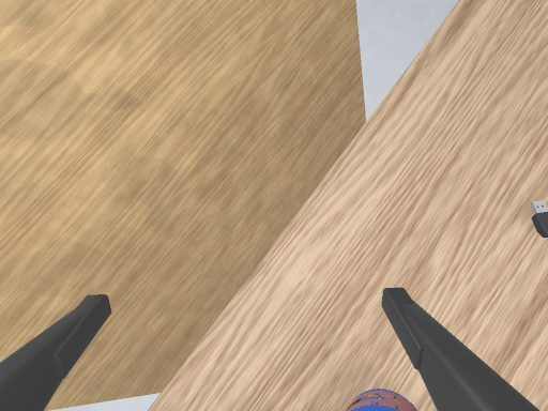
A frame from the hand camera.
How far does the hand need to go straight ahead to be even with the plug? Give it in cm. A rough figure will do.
That'd be 15 cm.

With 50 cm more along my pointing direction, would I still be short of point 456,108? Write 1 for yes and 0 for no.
0

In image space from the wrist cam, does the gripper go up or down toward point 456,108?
Up, in the camera frame.

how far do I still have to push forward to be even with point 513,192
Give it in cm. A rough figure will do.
18 cm forward.

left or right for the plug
The plug? right.

